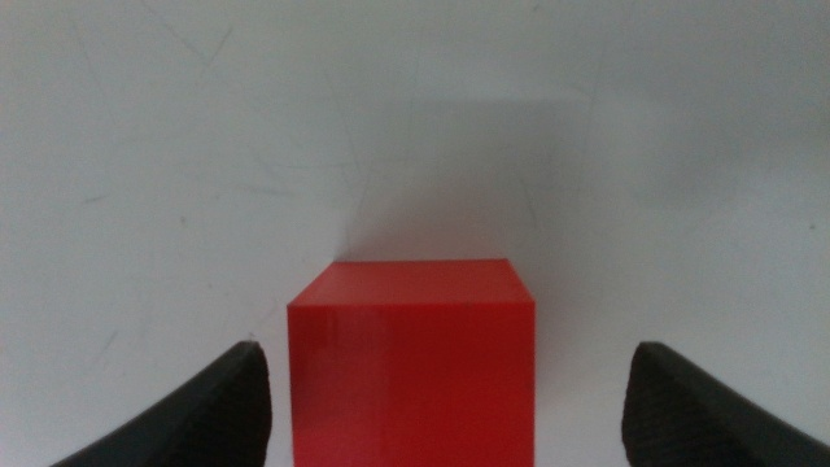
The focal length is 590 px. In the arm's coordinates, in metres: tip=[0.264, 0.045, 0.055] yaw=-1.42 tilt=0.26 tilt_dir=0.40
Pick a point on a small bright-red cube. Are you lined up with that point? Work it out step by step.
Small bright-red cube: at (411, 361)
Where the gripper would land: (448, 388)
Gap right in the image ≈ -0.007 m
Gap up in the image ≈ 0.006 m
Image right, in the arm's axes = (cos(yaw), sin(yaw)) = (cos(-1.42), sin(-1.42)) = (0.150, -0.989)
Image up, in the arm's axes = (-sin(yaw), cos(yaw)) = (0.989, 0.150)
Move = gap right × image right + gap up × image up = -0.007 × (0.150, -0.989) + 0.006 × (0.989, 0.150) = (0.005, 0.008) m
New position = tip + move = (0.264, 0.045) + (0.005, 0.008) = (0.269, 0.053) m
Length of the move = √(0.005² + 0.008²) = 0.009 m
Lined up (within 0.02 m)? 0.009 < 0.02, so yes
